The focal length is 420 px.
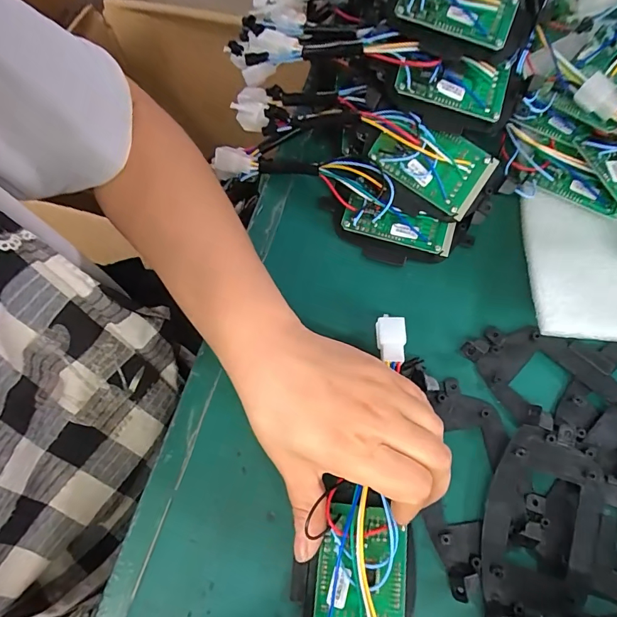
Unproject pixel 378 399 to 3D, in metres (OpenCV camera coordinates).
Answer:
(0.038, 0.049, 0.221)

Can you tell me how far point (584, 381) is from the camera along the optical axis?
0.263 meters

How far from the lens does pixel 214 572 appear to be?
0.792 ft

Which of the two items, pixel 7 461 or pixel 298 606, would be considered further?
pixel 7 461

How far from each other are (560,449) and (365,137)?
0.826ft

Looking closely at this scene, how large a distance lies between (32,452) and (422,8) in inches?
15.32

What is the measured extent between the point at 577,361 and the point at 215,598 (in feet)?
0.884

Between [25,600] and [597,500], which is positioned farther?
[25,600]

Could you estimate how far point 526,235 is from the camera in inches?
11.58

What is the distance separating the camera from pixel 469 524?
0.782ft

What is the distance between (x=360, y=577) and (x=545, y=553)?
11.1 cm

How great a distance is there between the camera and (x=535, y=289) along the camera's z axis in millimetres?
278

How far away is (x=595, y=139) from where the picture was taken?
0.306 metres

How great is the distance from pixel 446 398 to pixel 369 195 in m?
0.157

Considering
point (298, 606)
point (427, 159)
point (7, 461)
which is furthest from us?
point (427, 159)

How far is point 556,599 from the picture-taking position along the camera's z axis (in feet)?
0.710

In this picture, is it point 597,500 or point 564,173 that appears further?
point 564,173

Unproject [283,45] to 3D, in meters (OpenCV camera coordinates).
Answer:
(-0.018, -0.201, 0.336)

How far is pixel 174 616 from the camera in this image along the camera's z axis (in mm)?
233

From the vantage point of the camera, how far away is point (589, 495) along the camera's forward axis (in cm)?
23.0

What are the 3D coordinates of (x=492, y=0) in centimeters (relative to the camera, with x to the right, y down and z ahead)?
(12.7, -21.0, 29.3)

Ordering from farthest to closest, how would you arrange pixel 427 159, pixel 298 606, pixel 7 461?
pixel 427 159 → pixel 7 461 → pixel 298 606

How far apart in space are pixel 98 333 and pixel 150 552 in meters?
0.146
